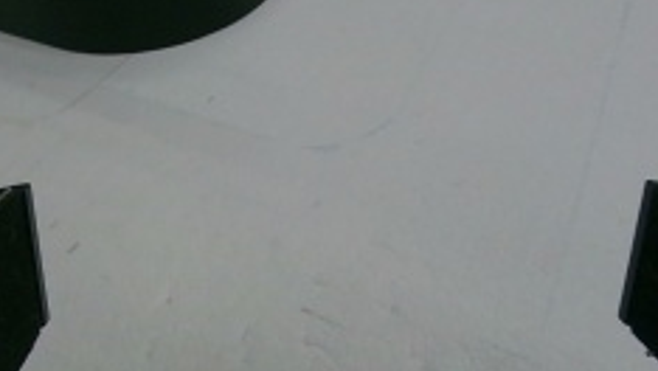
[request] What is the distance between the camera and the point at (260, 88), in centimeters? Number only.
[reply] 26.5
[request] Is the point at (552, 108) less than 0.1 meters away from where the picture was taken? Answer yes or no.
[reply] no
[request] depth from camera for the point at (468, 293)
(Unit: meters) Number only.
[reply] 0.193
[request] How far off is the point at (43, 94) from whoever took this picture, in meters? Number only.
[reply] 0.265
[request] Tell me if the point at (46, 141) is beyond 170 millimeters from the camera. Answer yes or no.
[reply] yes
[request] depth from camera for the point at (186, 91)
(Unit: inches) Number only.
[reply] 10.4
